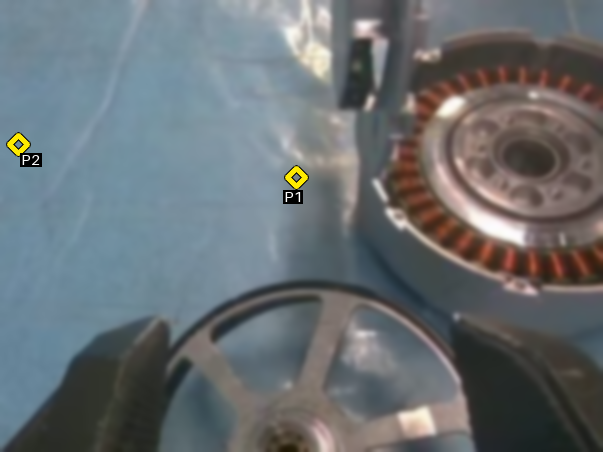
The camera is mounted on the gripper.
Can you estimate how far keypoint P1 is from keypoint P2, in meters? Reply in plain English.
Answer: They're about 0.102 meters apart.
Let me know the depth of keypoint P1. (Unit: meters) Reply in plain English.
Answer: It's about 0.213 meters away.
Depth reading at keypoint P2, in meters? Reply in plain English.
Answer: Looks like 0.220 meters.
